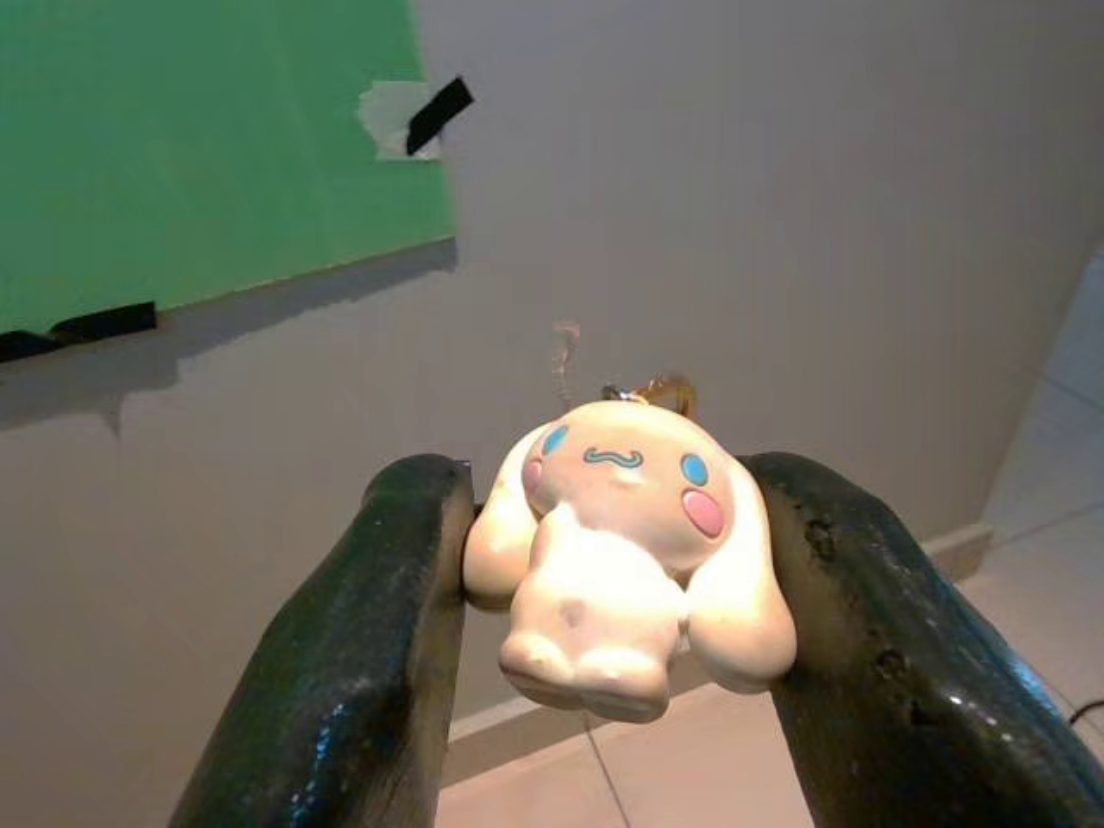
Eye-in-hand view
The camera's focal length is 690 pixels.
Set the gripper width for the cream plush-dog keychain at (x=613, y=559): how wide is it? 3.7 cm
